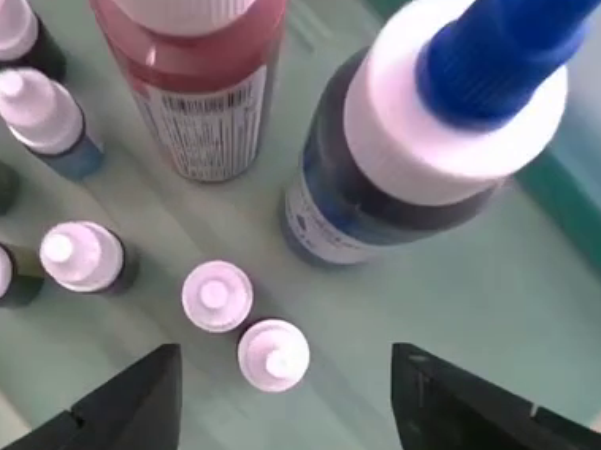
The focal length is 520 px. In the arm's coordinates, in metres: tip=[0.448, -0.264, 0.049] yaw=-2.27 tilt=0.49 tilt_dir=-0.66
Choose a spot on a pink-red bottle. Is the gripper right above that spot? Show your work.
Pink-red bottle: at (194, 37)
Going straight down, the gripper lands at: (289, 361)
Error right in the image ≈ -0.018 m
Error up in the image ≈ 0.054 m
Image right, in the arm's axes = (cos(yaw), sin(yaw)) = (cos(-2.27), sin(-2.27)) = (-0.644, -0.765)
Image up, in the arm's axes = (-sin(yaw), cos(yaw)) = (0.765, -0.644)
Move = error right × image right + error up × image up = -0.018 × (-0.644, -0.765) + 0.054 × (0.765, -0.644) = (0.053, -0.021) m
New position = tip + move = (0.448, -0.264) + (0.053, -0.021) = (0.501, -0.285) m
Distance to move = √(0.053² + (-0.021)²) = 0.057 m
Lined up (within 0.02 m)? 0.057 ≥ 0.02, so no
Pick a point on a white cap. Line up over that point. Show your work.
White cap: at (219, 284)
Going straight down, the gripper lands at: (289, 361)
Error right in the image ≈ -0.017 m
Error up in the image ≈ 0.019 m
Image right, in the arm's axes = (cos(yaw), sin(yaw)) = (cos(-2.27), sin(-2.27)) = (-0.644, -0.765)
Image up, in the arm's axes = (-sin(yaw), cos(yaw)) = (0.765, -0.644)
Move = error right × image right + error up × image up = -0.017 × (-0.644, -0.765) + 0.019 × (0.765, -0.644) = (0.025, 0.001) m
New position = tip + move = (0.448, -0.264) + (0.025, 0.001) = (0.473, -0.263) m
Distance to move = √(0.025² + 0.001²) = 0.025 m
Lined up before moving (within 0.02 m)? 0.025 ≥ 0.02, so no
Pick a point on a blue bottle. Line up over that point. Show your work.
Blue bottle: at (441, 108)
Going straight down, the gripper lands at: (289, 361)
Error right in the image ≈ 0.016 m
Error up in the image ≈ 0.035 m
Image right, in the arm's axes = (cos(yaw), sin(yaw)) = (cos(-2.27), sin(-2.27)) = (-0.644, -0.765)
Image up, in the arm's axes = (-sin(yaw), cos(yaw)) = (0.765, -0.644)
Move = error right × image right + error up × image up = 0.016 × (-0.644, -0.765) + 0.035 × (0.765, -0.644) = (0.016, -0.035) m
New position = tip + move = (0.448, -0.264) + (0.016, -0.035) = (0.464, -0.299) m
Distance to move = √(0.016² + (-0.035)²) = 0.038 m
Lined up before moving (within 0.02 m)? 0.038 ≥ 0.02, so no
